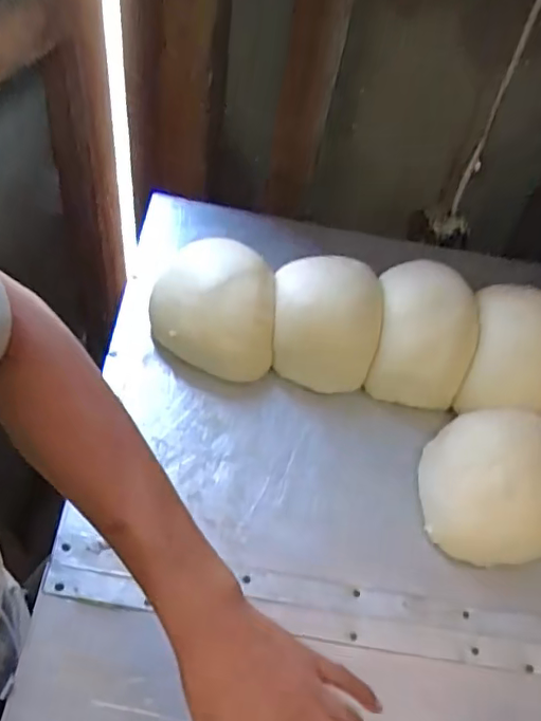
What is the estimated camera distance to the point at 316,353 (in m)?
0.612

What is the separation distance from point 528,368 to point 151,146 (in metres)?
0.575

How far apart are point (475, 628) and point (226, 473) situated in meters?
0.246

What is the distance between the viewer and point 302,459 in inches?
21.82

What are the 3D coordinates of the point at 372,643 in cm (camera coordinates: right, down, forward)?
(8.3, 22.9, 47.0)

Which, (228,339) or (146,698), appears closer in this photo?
(146,698)

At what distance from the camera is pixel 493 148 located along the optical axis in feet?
2.620

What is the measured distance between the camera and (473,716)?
447 mm

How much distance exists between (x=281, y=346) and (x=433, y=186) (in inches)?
17.53

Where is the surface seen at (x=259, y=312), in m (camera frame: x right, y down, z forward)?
(-0.010, -0.038, 0.556)

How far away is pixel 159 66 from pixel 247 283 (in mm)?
297

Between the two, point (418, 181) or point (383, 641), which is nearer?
point (383, 641)

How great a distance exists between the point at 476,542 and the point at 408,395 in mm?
151

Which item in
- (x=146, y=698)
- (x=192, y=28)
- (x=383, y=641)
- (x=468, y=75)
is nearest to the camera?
(x=146, y=698)

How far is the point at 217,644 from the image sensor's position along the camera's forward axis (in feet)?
1.042

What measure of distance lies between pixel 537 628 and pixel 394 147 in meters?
0.607

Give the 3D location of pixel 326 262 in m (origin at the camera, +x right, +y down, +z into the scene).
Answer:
(0.052, -0.089, 0.620)

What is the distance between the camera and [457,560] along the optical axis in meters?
0.519

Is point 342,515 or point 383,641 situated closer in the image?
point 383,641

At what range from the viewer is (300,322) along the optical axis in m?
0.602

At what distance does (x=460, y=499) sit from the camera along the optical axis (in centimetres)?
52.6

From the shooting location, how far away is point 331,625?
0.473 meters

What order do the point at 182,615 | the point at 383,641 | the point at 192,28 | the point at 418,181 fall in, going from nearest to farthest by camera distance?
1. the point at 182,615
2. the point at 383,641
3. the point at 192,28
4. the point at 418,181
